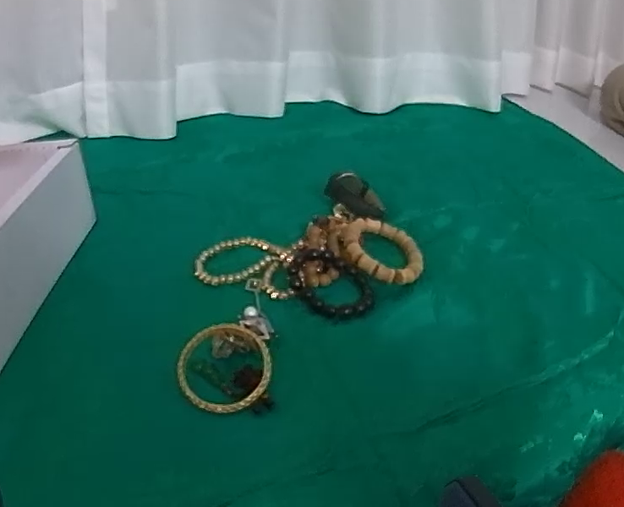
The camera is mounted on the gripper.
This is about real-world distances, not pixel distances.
**Distance, point (592, 43) to point (40, 164)?**
121.8 centimetres

**How far is point (56, 423) away from point (142, 458)?**
7.5 centimetres

**In terms of distance from the camera, does point (587, 289) exceed point (592, 43)?**
No

**Distance of point (438, 61) from the lens?**
84.7 centimetres

